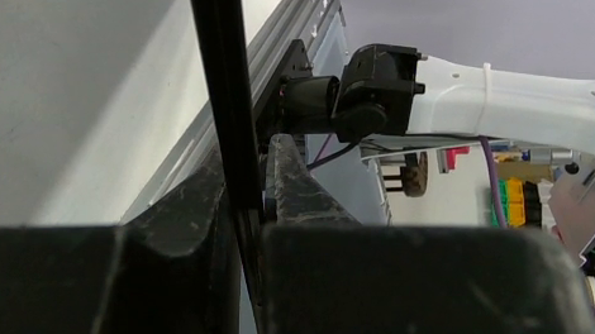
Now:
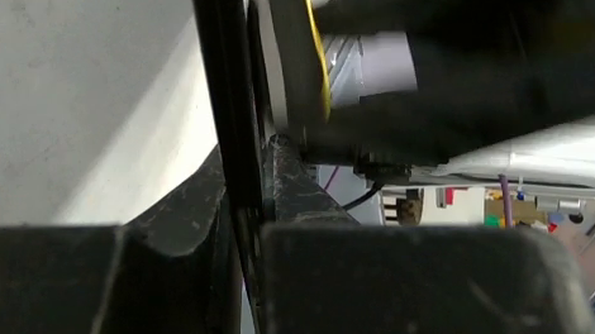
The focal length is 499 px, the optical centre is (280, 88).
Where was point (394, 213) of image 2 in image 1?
[398, 183]
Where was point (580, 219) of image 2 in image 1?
[576, 169]
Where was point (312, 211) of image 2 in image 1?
on the gripper
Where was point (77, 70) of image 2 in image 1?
[36, 52]
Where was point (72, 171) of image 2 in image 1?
[41, 151]
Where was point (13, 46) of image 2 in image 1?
out of view
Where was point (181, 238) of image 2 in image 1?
on the gripper
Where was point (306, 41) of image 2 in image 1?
moved
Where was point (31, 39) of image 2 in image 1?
out of view
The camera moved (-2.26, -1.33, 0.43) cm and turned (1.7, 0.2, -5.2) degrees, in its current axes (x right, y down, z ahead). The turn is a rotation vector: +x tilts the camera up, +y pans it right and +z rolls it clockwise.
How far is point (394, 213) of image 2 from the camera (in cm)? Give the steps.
Match in image 1: (398, 183)
Lens distortion: small
Without the rotation = (398, 183) rotated by (-1.7, -0.2, 5.2) degrees = (387, 209)
Disparity in x = 387 - 394 = -7 px, too small to triangulate
Estimated depth ≈ 210.1 cm
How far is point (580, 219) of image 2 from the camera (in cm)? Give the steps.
Match in image 1: (576, 169)
Lens distortion: small
Without the rotation = (576, 169) rotated by (-1.7, -0.2, 5.2) degrees = (566, 211)
Disparity in x = 566 - 580 = -14 px
Pixels from centre = 566 - 280 = 286 px
Depth = (focal length × move right - pixels from centre × move ahead) / disparity = (499 × (-2.26) - 286 × 0.43) / (-14) = (-1127.74 - 122.98) / (-14) = -1250.72 / (-14) = 89.3 cm
